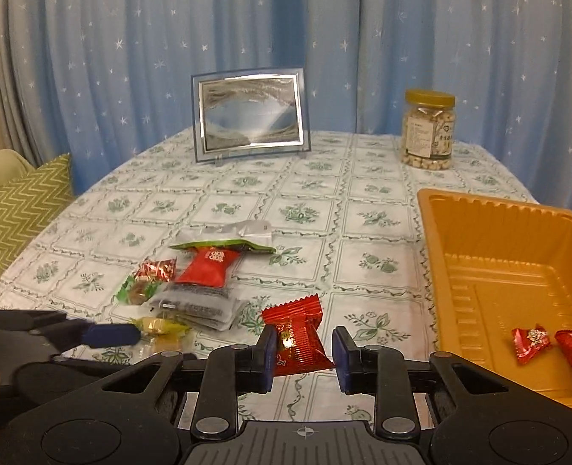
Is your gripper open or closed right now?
Partly open
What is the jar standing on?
The jar is standing on the table covered with a patterned cloth.
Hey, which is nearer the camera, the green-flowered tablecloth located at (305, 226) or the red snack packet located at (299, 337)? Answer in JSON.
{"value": "red snack packet"}
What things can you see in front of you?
I can see several small shiny packets, an orange bin, a jar with a yellow lid, a silver picture frame, a patterned tablecloth, a cushion and blue curtains.
